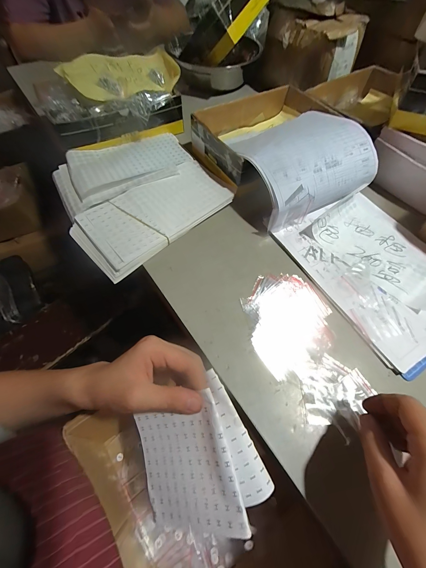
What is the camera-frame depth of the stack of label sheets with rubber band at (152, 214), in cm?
40.5
